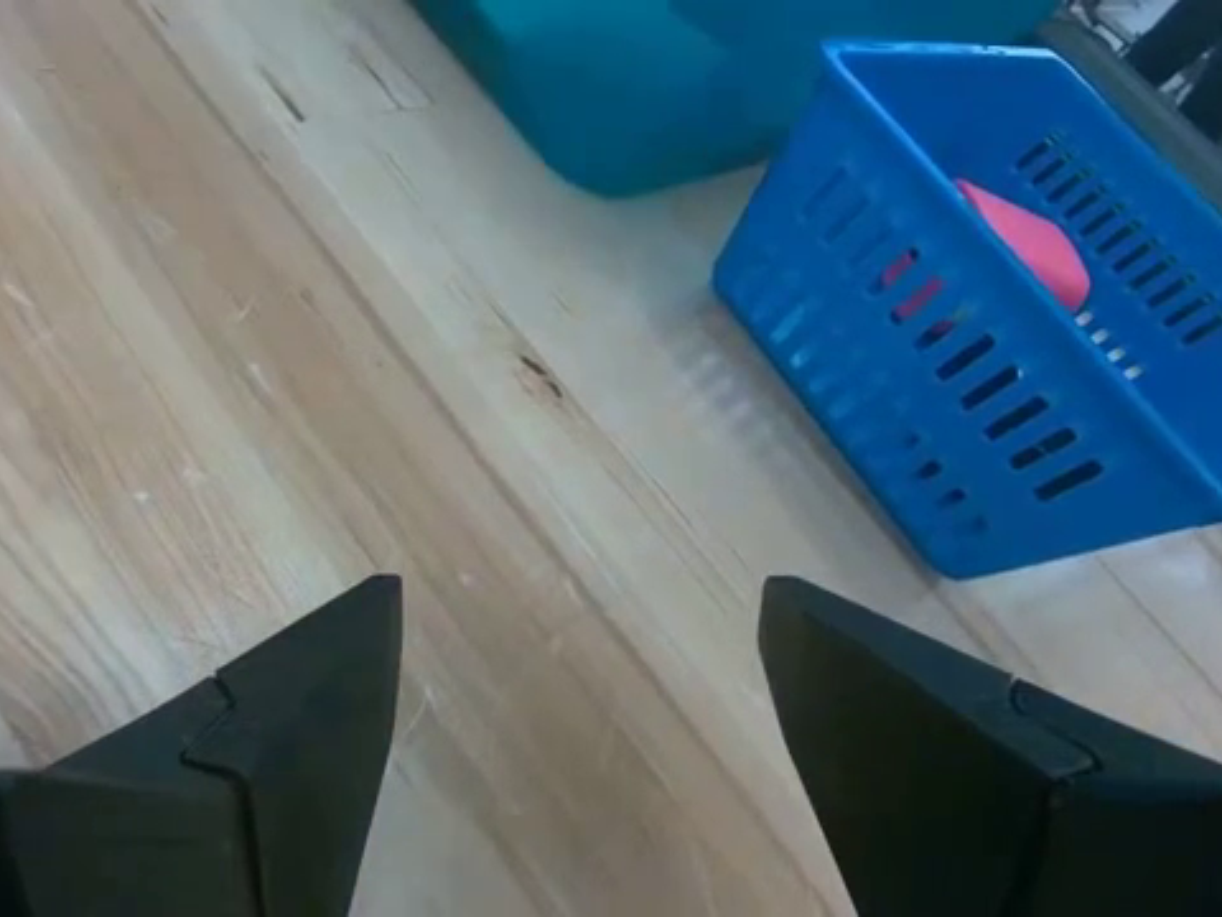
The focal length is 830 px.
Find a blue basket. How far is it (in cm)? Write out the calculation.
Position in the image: (1050, 431)
Opposite edges: (803, 119), (1208, 520)
Size in pixels = √((1208 − 803)² + (520 − 119)²) = 570 px
Physical size ≈ 9.9 cm
Distance = focal length × physical size / size in pixels = 830 × 9.9 / 570 = 14.4 cm
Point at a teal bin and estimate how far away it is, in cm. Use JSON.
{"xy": [647, 87], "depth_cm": 17.5}
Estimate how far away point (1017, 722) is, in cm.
6.7
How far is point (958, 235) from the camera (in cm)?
14.7
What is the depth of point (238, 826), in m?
0.058
